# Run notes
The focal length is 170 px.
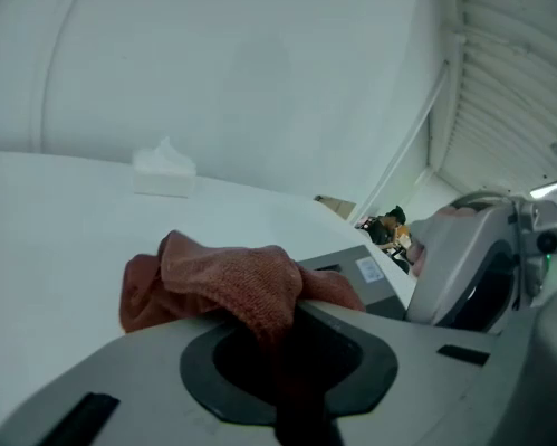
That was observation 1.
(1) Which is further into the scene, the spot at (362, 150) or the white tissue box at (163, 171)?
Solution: spot at (362, 150)
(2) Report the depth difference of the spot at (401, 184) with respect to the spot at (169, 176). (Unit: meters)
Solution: 2.183
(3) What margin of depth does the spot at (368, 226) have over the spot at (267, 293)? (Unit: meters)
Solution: 2.061
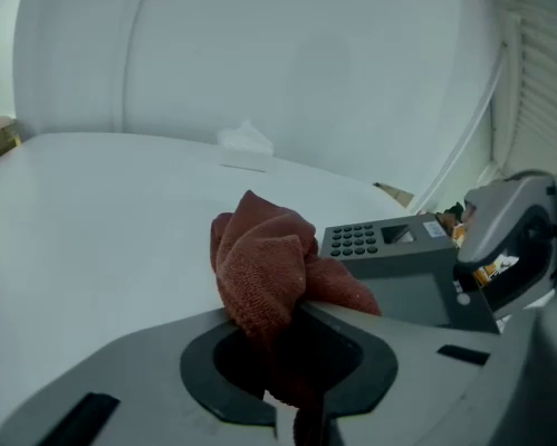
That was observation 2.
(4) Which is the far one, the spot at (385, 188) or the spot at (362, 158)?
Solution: spot at (385, 188)
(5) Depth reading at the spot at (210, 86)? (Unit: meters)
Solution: 0.320
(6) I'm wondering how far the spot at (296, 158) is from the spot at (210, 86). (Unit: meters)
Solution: 0.337
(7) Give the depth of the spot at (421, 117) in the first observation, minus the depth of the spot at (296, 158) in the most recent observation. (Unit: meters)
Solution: 0.485
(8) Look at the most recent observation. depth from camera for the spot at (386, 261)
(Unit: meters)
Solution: 0.136
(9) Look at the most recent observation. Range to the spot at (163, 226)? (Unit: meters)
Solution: 0.157
